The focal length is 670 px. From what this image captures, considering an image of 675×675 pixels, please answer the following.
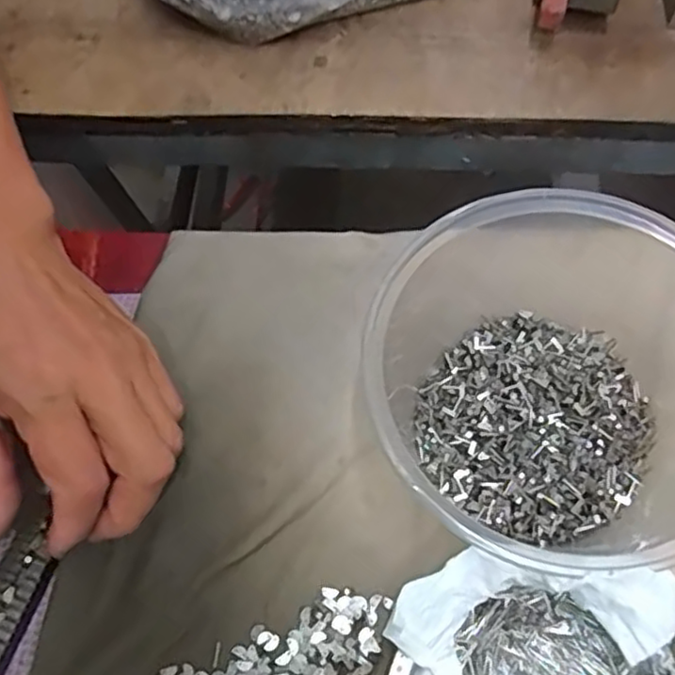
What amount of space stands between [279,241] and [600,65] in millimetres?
186

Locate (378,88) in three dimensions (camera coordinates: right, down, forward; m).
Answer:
(0.022, -0.125, 0.347)

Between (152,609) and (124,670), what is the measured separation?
0.076ft

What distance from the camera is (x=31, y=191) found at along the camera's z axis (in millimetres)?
291

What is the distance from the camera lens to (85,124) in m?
0.356

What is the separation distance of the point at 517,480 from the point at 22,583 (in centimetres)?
20.1

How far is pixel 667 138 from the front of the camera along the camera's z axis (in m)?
0.336

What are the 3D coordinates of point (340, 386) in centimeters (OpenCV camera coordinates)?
(0.2, 2.2, 30.1)

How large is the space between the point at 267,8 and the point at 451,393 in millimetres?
213

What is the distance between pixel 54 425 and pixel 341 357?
4.86 inches

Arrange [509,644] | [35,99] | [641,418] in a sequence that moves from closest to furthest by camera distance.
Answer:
[509,644]
[641,418]
[35,99]

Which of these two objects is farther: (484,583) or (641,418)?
(641,418)

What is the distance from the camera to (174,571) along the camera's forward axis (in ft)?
0.893

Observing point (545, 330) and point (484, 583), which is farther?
point (545, 330)

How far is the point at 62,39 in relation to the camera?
0.368m

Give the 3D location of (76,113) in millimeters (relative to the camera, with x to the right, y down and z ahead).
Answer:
(-128, -110, 349)

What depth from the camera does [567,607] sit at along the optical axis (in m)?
0.258

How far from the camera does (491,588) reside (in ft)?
0.788

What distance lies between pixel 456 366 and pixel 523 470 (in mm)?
56

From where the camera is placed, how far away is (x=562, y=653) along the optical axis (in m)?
0.253

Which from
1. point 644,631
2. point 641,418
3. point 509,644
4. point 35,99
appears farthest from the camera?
point 35,99

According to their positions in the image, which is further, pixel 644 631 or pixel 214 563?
pixel 214 563

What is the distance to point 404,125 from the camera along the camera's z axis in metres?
0.341
